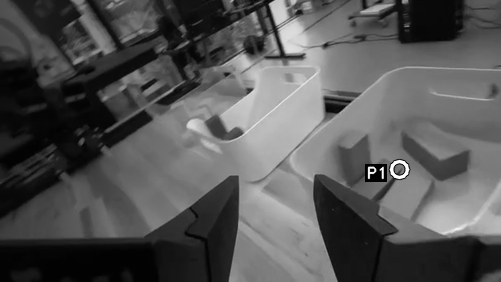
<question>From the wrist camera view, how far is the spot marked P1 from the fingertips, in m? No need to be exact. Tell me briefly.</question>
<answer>The spot marked P1 lies roughly 0.21 metres from the fingertips.</answer>
